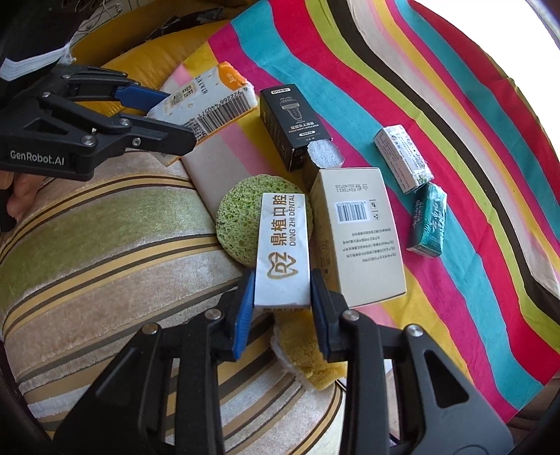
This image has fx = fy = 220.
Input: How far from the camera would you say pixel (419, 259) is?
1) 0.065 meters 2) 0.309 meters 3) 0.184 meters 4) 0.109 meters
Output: 3
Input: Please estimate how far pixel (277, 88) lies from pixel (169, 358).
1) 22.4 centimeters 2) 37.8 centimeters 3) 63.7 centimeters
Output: 1
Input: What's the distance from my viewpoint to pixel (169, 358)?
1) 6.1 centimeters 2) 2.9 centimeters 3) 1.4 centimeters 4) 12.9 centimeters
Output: 1
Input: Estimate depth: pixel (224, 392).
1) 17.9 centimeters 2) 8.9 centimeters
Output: 2
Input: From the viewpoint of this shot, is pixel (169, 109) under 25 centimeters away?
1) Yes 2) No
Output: 1
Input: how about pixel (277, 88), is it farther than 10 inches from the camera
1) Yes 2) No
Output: 2
